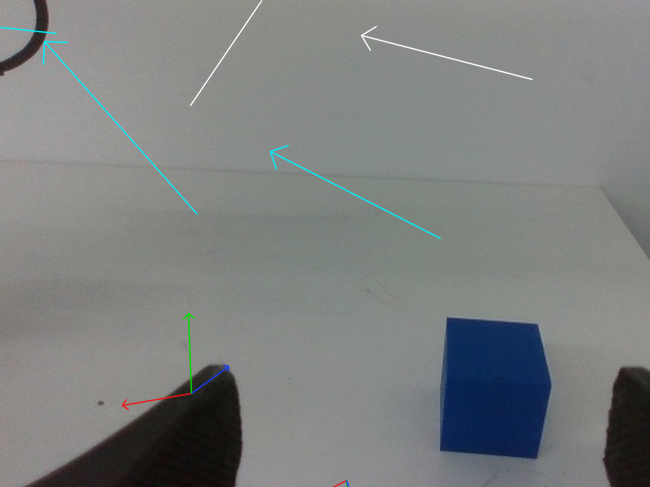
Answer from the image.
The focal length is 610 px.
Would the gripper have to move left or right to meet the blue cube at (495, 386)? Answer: right
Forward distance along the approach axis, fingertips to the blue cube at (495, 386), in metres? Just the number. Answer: 0.146
